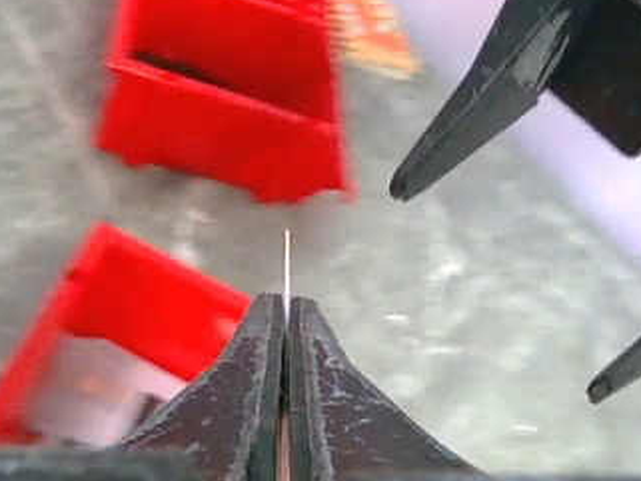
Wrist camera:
how far away is the surface at (328, 434) from the camera in this shot
(A) 8.4cm
(B) 18.2cm
-> A
What's the camera depth reading for the surface at (446, 378)?
(A) 50.5cm
(B) 19.3cm
(C) 31.3cm
(D) 12.0cm
-> A
So how far away from us is the surface at (226, 322) in this picture?
(A) 25.6cm
(B) 37.4cm
(C) 17.6cm
-> B
